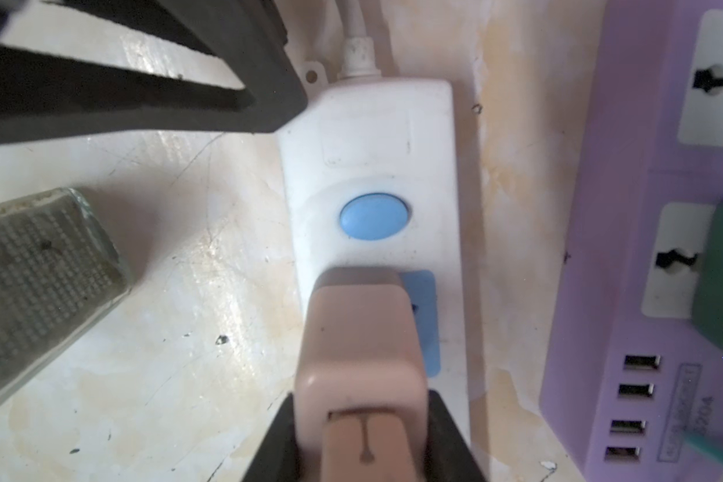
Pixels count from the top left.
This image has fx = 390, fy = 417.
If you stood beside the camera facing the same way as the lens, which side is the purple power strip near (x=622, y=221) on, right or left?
right
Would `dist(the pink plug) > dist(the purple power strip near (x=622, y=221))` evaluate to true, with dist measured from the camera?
no
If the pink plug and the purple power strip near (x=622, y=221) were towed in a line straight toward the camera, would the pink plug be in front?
yes
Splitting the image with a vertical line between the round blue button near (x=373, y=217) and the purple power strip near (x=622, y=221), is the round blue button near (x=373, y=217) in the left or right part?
left
